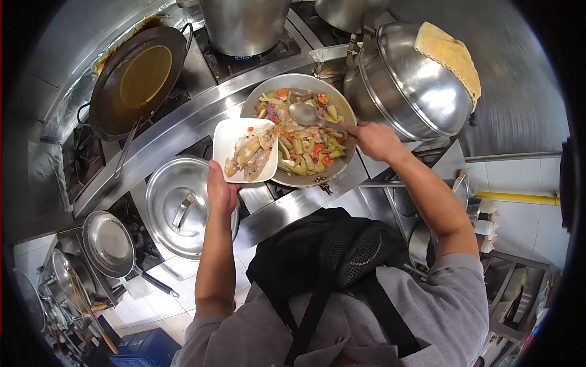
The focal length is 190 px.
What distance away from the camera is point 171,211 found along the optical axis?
52.6 cm

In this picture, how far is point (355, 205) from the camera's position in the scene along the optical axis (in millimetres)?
1418

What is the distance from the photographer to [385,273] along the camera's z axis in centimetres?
24.1

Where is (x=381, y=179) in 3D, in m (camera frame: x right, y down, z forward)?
(0.652, -0.045, 1.205)

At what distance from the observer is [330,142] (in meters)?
0.572

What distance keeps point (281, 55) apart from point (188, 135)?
1.383 feet

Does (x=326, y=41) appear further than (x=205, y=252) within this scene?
Yes

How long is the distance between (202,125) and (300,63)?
398 millimetres

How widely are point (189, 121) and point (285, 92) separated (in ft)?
1.141

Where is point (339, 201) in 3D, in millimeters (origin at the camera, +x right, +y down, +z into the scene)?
(393, 121, 1427)

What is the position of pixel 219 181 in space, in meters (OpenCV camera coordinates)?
(-0.147, -0.010, 0.378)

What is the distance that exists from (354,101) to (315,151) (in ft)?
0.771

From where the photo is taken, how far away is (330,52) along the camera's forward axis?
21.11 inches

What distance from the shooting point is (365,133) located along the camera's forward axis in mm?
364

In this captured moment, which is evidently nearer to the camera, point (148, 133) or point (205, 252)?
point (205, 252)

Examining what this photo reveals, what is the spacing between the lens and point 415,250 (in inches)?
35.33

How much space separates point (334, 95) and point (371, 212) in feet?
3.333

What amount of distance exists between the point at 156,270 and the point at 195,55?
2.757ft

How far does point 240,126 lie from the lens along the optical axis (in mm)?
433

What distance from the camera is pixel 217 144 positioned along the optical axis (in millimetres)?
404
